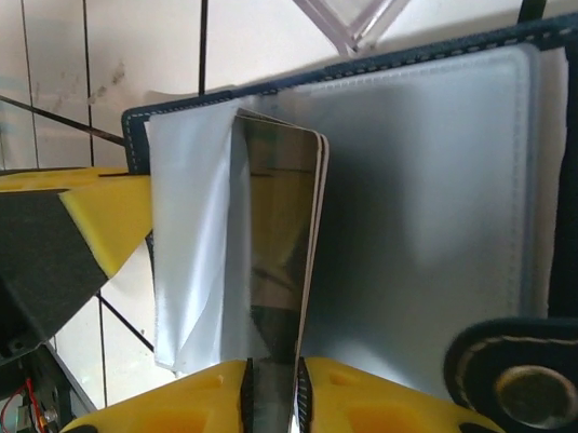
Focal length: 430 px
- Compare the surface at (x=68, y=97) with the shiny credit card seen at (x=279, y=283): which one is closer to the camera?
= shiny credit card seen at (x=279, y=283)
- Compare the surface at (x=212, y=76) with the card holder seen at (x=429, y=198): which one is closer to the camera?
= card holder seen at (x=429, y=198)
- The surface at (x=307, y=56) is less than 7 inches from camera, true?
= Yes.
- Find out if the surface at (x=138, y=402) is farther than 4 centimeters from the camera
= Yes.
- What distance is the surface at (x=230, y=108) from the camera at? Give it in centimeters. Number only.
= 11.8
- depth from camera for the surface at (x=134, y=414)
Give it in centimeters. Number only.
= 6.6
